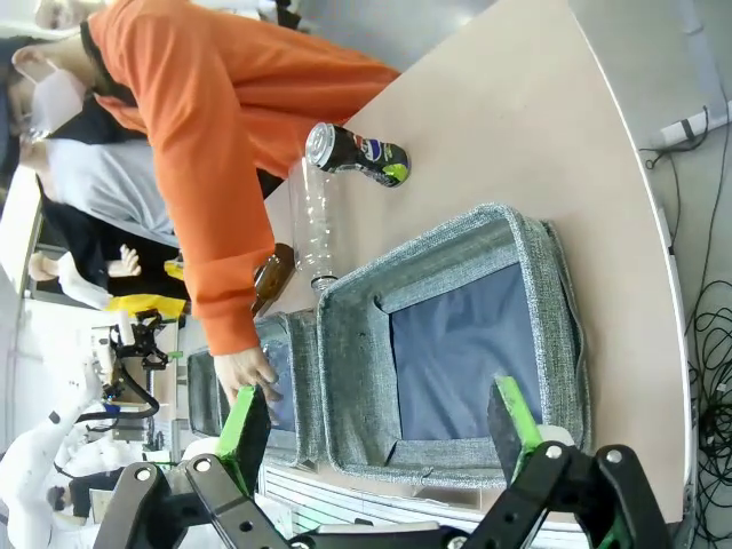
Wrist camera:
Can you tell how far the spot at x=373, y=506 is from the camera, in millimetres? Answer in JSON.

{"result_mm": 713}

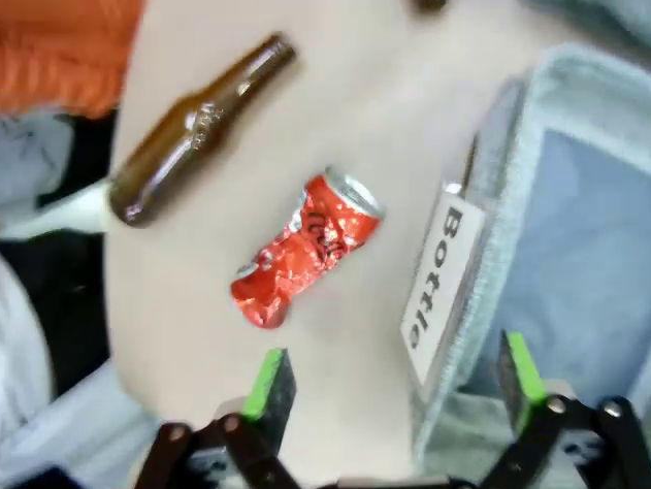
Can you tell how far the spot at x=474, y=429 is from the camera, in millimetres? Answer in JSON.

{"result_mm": 246}

